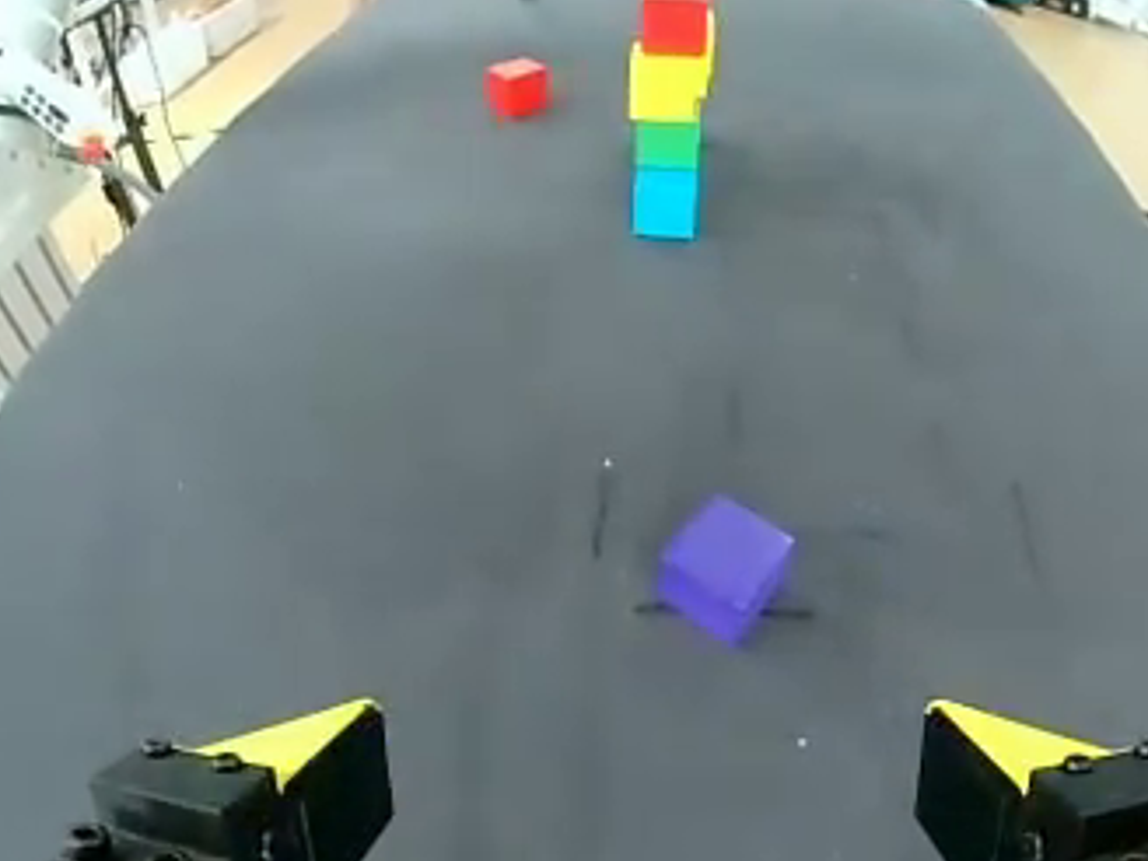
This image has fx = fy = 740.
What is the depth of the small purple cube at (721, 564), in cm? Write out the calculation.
Physical span: about 3.4 cm
Opposite edges: (675, 534), (771, 598)
Apparent span = sqrt((771 - 675)^2 + (598 - 534)^2) = 115 px
Depth = focal length * physical span / apparent span = 740 * 3.4 / 115 = 21.9 cm
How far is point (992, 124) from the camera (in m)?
0.473
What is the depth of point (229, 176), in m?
0.409
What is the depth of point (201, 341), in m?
0.309
